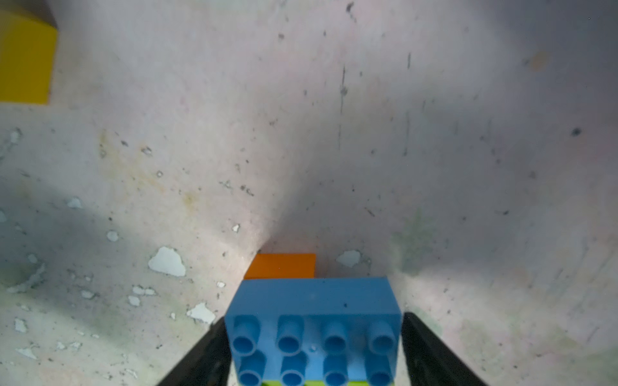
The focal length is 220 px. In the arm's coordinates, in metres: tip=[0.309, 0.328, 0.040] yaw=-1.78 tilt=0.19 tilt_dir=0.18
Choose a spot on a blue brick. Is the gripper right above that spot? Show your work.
Blue brick: pixel (314, 298)
Going straight down, the gripper lands at: (313, 323)
Error right in the picture ≈ 0.002 m
Error up in the picture ≈ 0.016 m
Picture right, in the arm's axes = (cos(yaw), sin(yaw)) = (cos(-1.78), sin(-1.78)) = (-0.208, -0.978)
Picture up, in the arm's axes = (-sin(yaw), cos(yaw)) = (0.978, -0.208)
Move = error right * picture right + error up * picture up = 0.002 * (-0.208, -0.978) + 0.016 * (0.978, -0.208) = (0.015, -0.005) m
Target = tip + move = (0.309, 0.328) + (0.015, -0.005) = (0.324, 0.323) m
Distance to move = sqrt(0.015^2 + (-0.005)^2) = 0.016 m
Lined up (within 0.02 m)? 0.016 < 0.02, so yes
